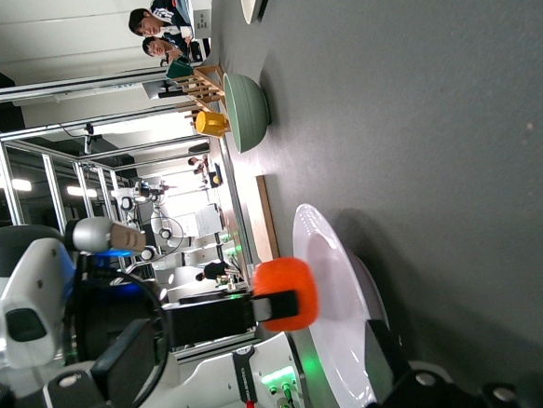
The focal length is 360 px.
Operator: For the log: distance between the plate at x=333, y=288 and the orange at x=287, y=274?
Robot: about 11.4cm
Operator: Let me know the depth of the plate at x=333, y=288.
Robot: about 38.8cm
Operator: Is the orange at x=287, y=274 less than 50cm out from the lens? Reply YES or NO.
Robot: YES
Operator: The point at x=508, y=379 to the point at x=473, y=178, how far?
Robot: about 10.0cm
